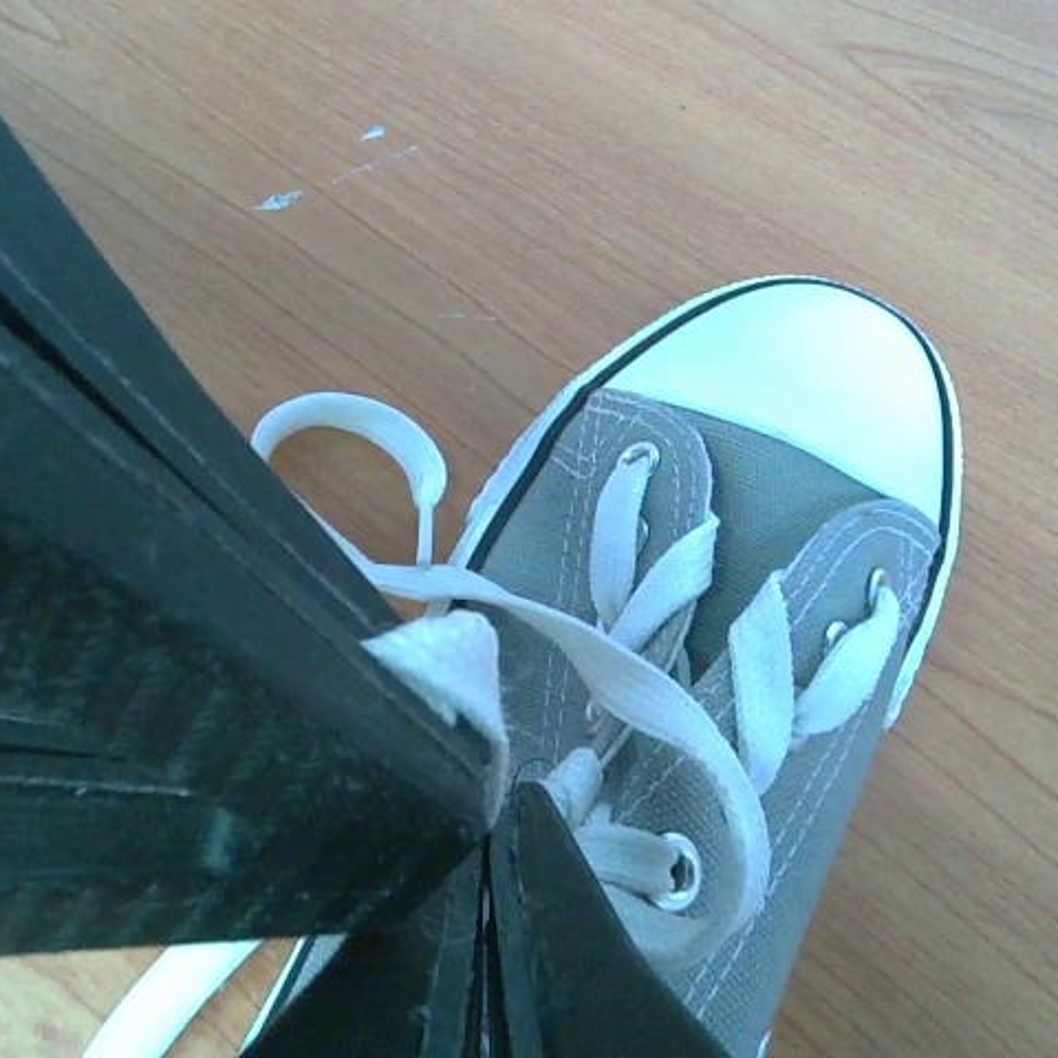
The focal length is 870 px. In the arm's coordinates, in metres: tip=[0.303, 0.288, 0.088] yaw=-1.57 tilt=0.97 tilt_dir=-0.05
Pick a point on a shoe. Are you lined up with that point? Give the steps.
Shoe: at (686, 596)
Going straight down, the gripper lands at: (484, 833)
Error right in the picture ≈ 0.033 m
Error up in the picture ≈ 0.040 m
Picture right, in the arm's axes = (cos(yaw), sin(yaw)) = (cos(-1.57), sin(-1.57)) = (0.001, -1.000)
Picture up, in the arm's axes = (-sin(yaw), cos(yaw)) = (1.000, 0.001)
Move = error right × picture right + error up × picture up = 0.033 × (0.001, -1.000) + 0.040 × (1.000, 0.001) = (0.040, -0.033) m
New position = tip + move = (0.303, 0.288) + (0.040, -0.033) = (0.343, 0.255) m
Length of the move = √(0.040² + (-0.033)²) = 0.052 m
Lined up (within 0.02 m)? 0.052 ≥ 0.02, so no
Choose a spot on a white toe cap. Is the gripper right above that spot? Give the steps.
White toe cap: at (799, 362)
Going straight down, the gripper lands at: (484, 833)
Error right in the picture ≈ 0.063 m
Error up in the picture ≈ 0.095 m
Picture right, in the arm's axes = (cos(yaw), sin(yaw)) = (cos(-1.57), sin(-1.57)) = (0.001, -1.000)
Picture up, in the arm's axes = (-sin(yaw), cos(yaw)) = (1.000, 0.001)
Move = error right × picture right + error up × picture up = 0.063 × (0.001, -1.000) + 0.095 × (1.000, 0.001) = (0.095, -0.063) m
New position = tip + move = (0.303, 0.288) + (0.095, -0.063) = (0.398, 0.225) m
Length of the move = √(0.095² + (-0.063)²) = 0.114 m
Lined up (within 0.02 m)? 0.114 ≥ 0.02, so no
